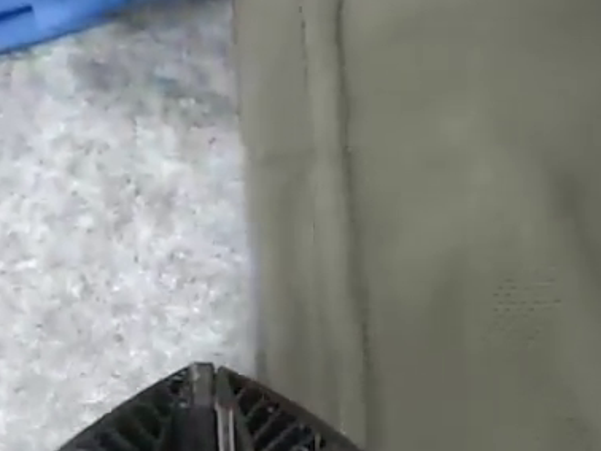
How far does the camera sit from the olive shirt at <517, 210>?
13.4 cm

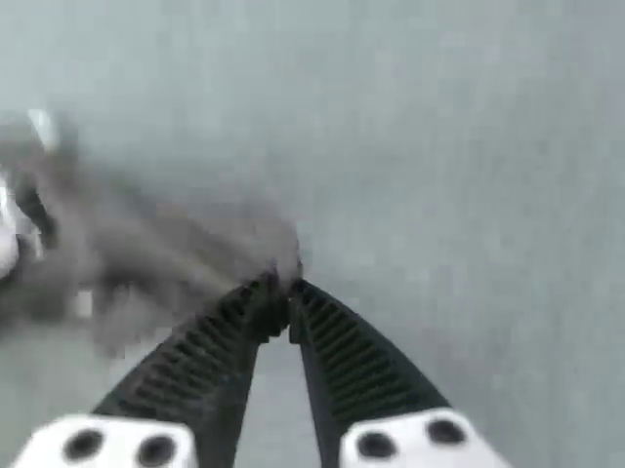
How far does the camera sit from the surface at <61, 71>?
27.1 cm

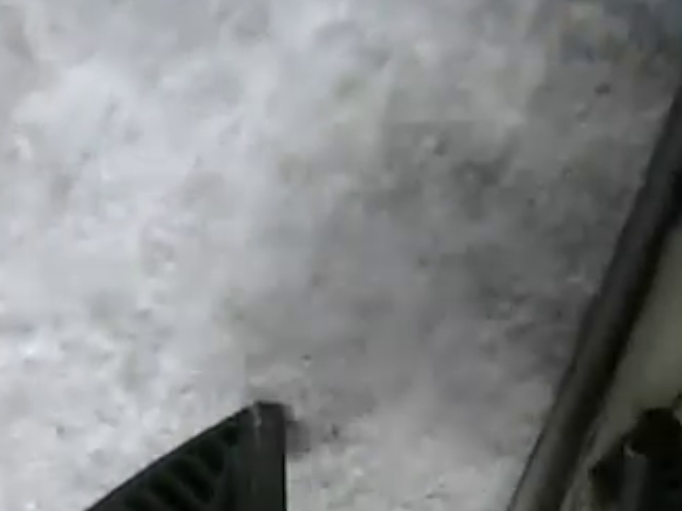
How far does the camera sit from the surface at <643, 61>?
9.6 cm

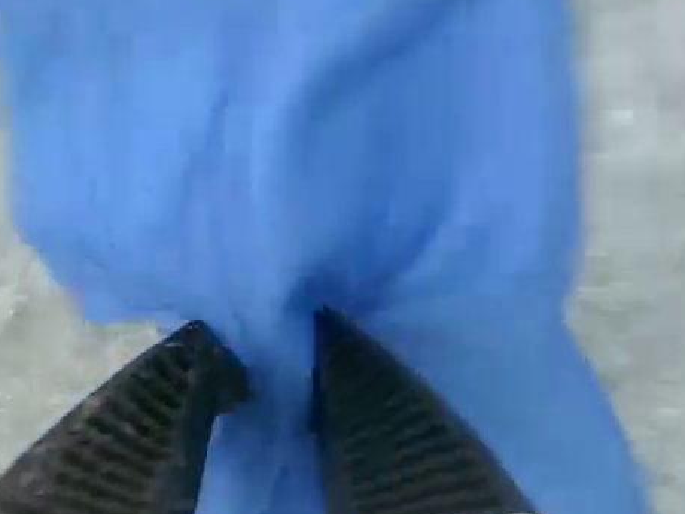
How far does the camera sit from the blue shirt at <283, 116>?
11.2 cm

